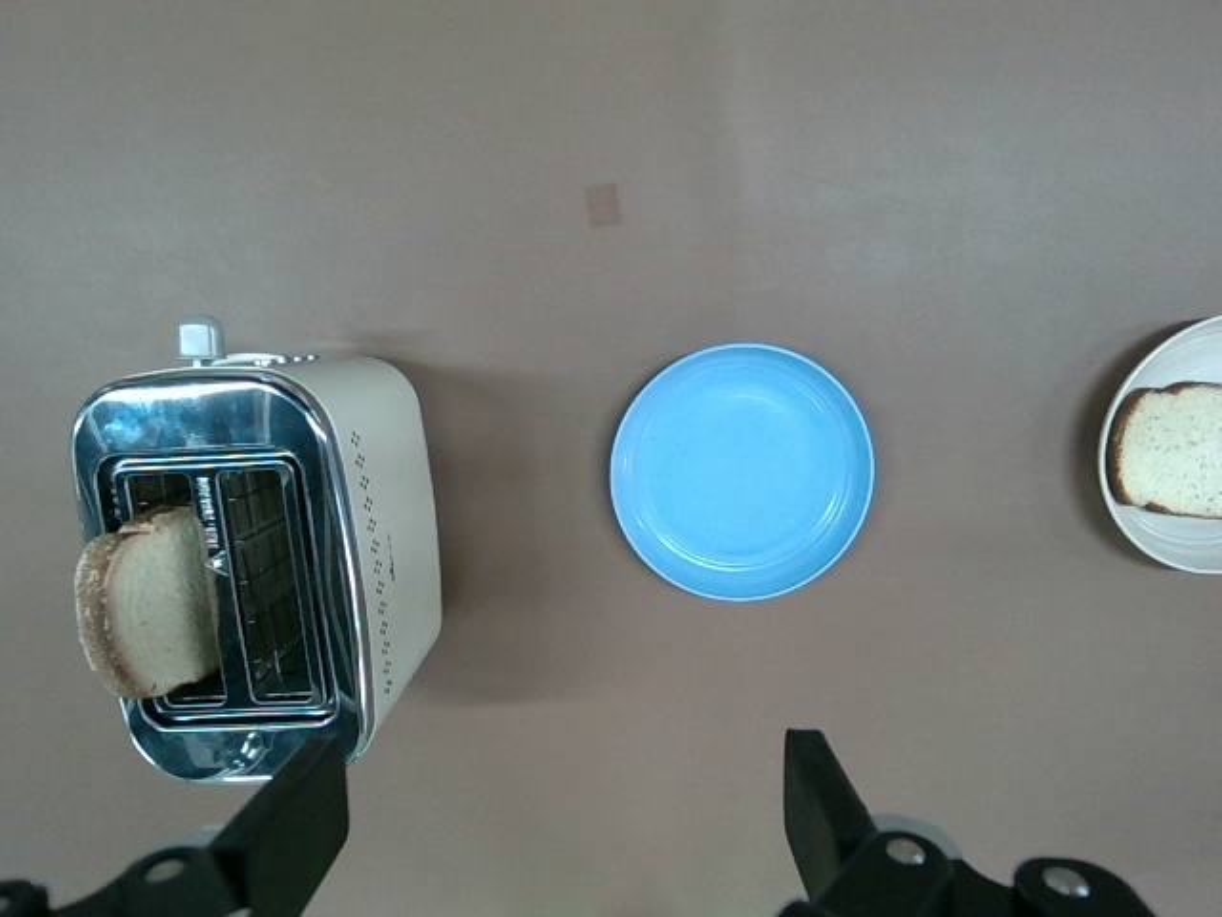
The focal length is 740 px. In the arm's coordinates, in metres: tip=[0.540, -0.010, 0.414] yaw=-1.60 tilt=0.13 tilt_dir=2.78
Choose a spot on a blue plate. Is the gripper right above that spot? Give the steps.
Blue plate: pixel (739, 453)
Where the gripper would land: (625, 437)
Gap right in the picture ≈ 0.088 m
Gap up in the picture ≈ -0.016 m
Picture right, in the arm's axes = (cos(yaw), sin(yaw)) = (cos(-1.60), sin(-1.60)) = (-0.029, -1.000)
Picture up, in the arm's axes = (-sin(yaw), cos(yaw)) = (1.000, -0.029)
Move = gap right × picture right + gap up × picture up = 0.088 × (-0.029, -1.000) + (-0.016) × (1.000, -0.029) = (-0.019, -0.088) m
Target = tip + move = (0.540, -0.010) + (-0.019, -0.088) = (0.521, -0.098) m
Distance to move = √((-0.019)² + (-0.088)²) = 0.090 m
Lined up (within 0.02 m)? 0.090 ≥ 0.02, so no
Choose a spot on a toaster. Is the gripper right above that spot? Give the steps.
Toaster: pixel (294, 453)
Where the gripper would land: (625, 437)
Gap right in the picture ≈ -0.174 m
Gap up in the picture ≈ 0.022 m (measured in the arm's xy plane; from this camera angle, the point appears below the landing spot)
Picture right, in the arm's axes = (cos(yaw), sin(yaw)) = (cos(-1.60), sin(-1.60)) = (-0.029, -1.000)
Picture up, in the arm's axes = (-sin(yaw), cos(yaw)) = (1.000, -0.029)
Move = gap right × picture right + gap up × picture up = -0.174 × (-0.029, -1.000) + 0.022 × (1.000, -0.029) = (0.027, 0.173) m
Target = tip + move = (0.540, -0.010) + (0.027, 0.173) = (0.567, 0.163) m
Distance to move = √(0.027² + 0.173²) = 0.175 m
Lined up (within 0.02 m)? 0.175 ≥ 0.02, so no
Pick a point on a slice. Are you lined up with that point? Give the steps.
Slice: pixel (146, 591)
Where the gripper would land: (625, 437)
Gap right in the picture ≈ -0.252 m
Gap up in the picture ≈ -0.047 m
Picture right, in the arm's axes = (cos(yaw), sin(yaw)) = (cos(-1.60), sin(-1.60)) = (-0.029, -1.000)
Picture up, in the arm's axes = (-sin(yaw), cos(yaw)) = (1.000, -0.029)
Move = gap right × picture right + gap up × picture up = -0.252 × (-0.029, -1.000) + (-0.047) × (1.000, -0.029) = (-0.040, 0.253) m
Target = tip + move = (0.540, -0.010) + (-0.040, 0.253) = (0.500, 0.243) m
Distance to move = √((-0.040)² + 0.253²) = 0.256 m
Lined up (within 0.02 m)? 0.256 ≥ 0.02, so no
